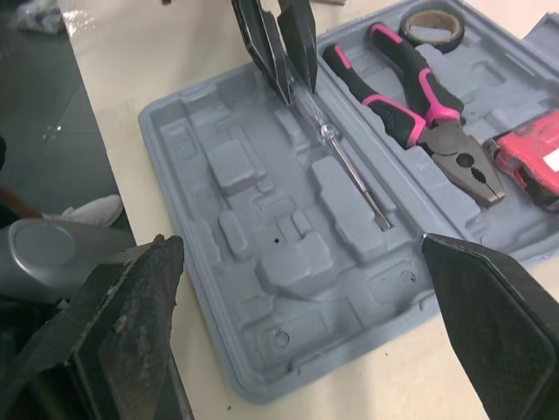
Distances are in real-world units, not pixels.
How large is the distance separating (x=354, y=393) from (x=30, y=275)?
30.4 cm

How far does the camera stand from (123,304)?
2.43 inches

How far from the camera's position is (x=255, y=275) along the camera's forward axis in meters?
0.18

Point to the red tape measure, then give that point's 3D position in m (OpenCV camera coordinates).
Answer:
[533,162], at (0.136, -0.027, 0.182)

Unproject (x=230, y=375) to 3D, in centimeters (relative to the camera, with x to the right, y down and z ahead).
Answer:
(-2.3, 7.4, 15.4)

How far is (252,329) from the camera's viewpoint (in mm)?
166

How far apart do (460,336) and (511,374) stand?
18 mm

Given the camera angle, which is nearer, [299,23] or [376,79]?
[299,23]

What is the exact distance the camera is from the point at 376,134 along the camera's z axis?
0.21 metres

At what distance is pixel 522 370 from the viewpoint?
6.0 centimetres

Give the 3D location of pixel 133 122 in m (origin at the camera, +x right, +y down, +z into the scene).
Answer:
(-0.111, -0.068, 0.257)

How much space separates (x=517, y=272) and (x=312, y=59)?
0.18m

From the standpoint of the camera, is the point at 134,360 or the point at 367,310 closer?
the point at 134,360

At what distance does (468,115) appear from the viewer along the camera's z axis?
21.3 cm

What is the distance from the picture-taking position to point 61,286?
325mm

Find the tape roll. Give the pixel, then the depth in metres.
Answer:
(431, 29), 0.253 metres

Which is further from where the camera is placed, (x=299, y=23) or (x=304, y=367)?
(x=299, y=23)

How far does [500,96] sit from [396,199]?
10.8 cm

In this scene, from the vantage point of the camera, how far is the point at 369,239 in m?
0.18
